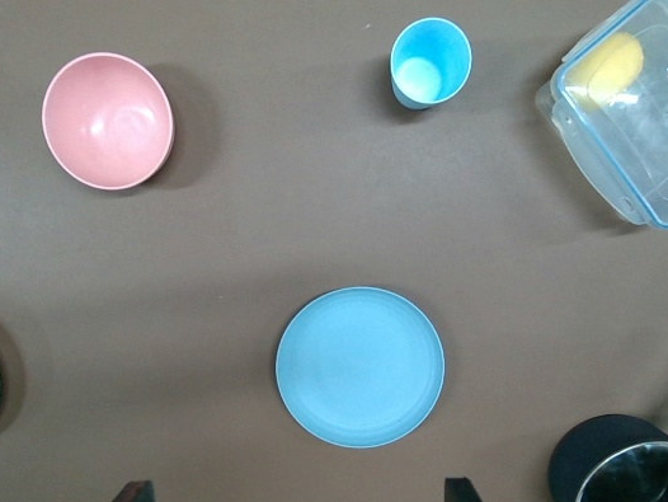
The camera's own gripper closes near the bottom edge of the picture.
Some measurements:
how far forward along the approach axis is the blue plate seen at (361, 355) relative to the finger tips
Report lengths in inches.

Approx. 17.0in.

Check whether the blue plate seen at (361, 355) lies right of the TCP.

Yes.

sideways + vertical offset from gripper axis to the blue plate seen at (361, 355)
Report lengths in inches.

Right: 1.9in, down: 1.9in.

